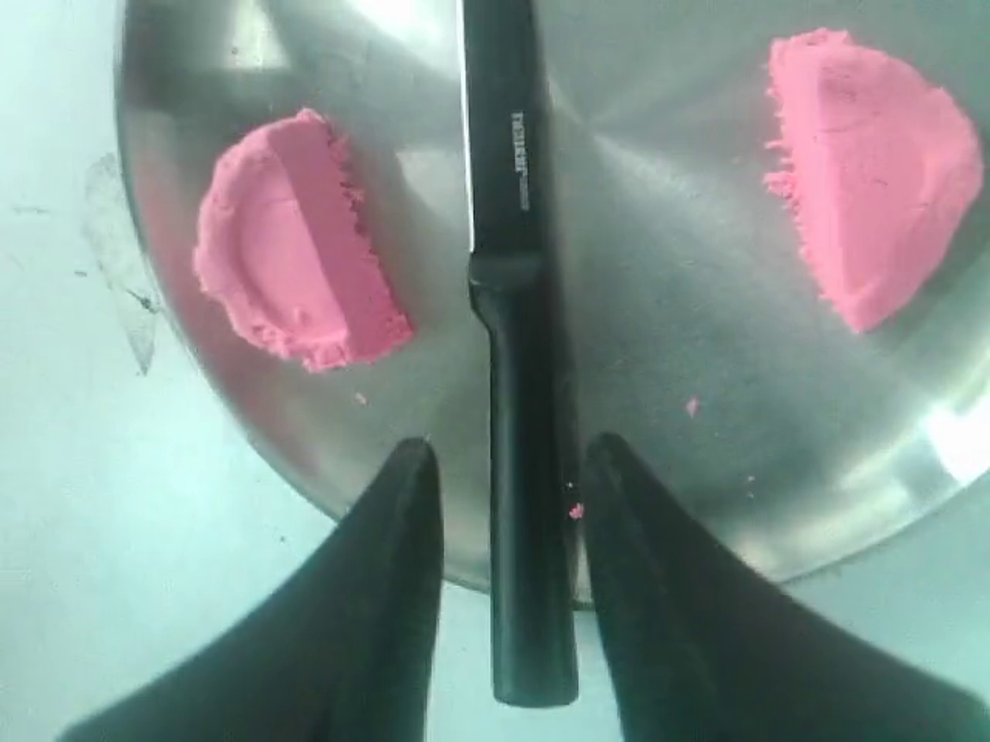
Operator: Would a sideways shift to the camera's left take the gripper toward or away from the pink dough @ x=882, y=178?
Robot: away from
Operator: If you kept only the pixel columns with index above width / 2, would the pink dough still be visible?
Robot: yes
